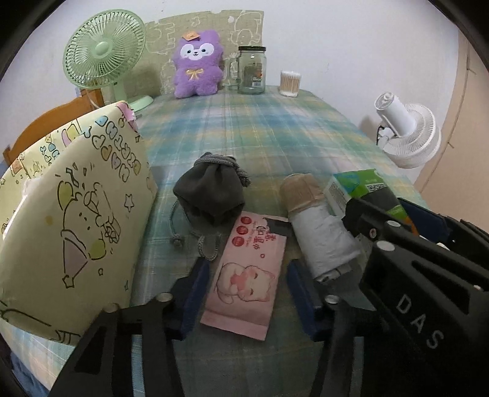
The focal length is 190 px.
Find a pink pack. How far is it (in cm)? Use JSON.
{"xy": [241, 294], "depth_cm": 10.6}
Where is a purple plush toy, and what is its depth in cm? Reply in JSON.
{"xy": [197, 57], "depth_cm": 34.9}
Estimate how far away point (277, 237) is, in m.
0.132
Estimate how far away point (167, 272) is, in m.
0.122
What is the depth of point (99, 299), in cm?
6.7
